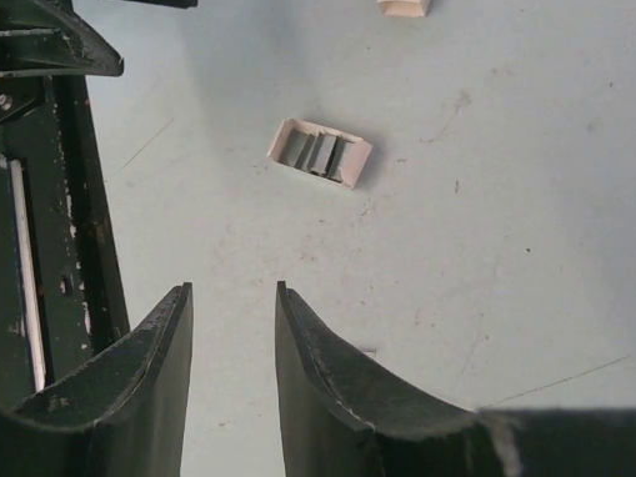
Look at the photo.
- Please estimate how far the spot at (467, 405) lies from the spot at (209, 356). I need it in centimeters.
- Straight line: 16.2 cm.
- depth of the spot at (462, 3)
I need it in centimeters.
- The camera is 36.3 cm from the spot at (462, 3).
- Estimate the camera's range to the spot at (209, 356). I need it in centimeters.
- Roughly 35.8 cm.
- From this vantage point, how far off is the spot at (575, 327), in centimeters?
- The spot at (575, 327) sits about 30.2 cm away.
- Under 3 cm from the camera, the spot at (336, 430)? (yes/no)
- No
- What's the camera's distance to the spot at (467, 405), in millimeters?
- Maybe 308 mm.
